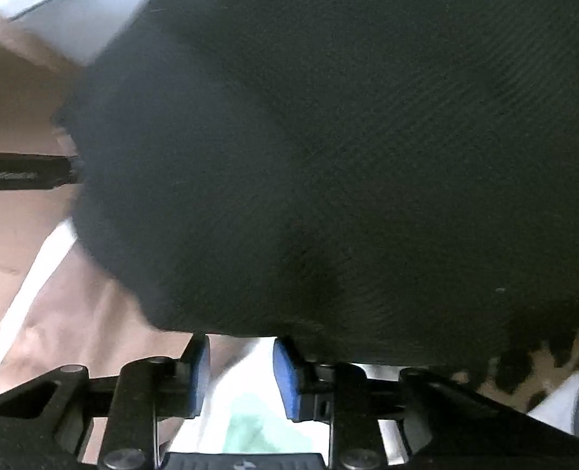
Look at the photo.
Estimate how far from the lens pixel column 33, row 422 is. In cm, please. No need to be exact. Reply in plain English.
The camera is 6 cm from pixel column 33, row 422.
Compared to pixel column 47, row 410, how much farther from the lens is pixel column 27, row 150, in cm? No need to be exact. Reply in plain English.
My estimate is 21 cm.
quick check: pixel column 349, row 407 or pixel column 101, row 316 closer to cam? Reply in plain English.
Pixel column 349, row 407 is closer.
